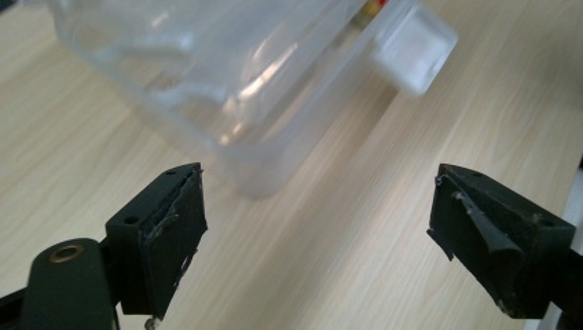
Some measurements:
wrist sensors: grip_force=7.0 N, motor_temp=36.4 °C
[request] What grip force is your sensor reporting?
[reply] My grip force sensor reads 7.0 N.
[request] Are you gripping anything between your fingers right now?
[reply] No, my fingers are open with nothing between them.
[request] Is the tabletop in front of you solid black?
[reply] No, it's light wood-coloured.
[request] I want the depth gap: how far behind point (352, 290) is point (517, 183) (mm)? Leave out the unit.
[reply] 40
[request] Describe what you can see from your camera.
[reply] A clear plastic container sits at the top of the view on a light wood-grain surface, with a latch-like flap on its right side. Two black gripper fingers are open at the lower left and lower right. The container looks somewhat blurry.
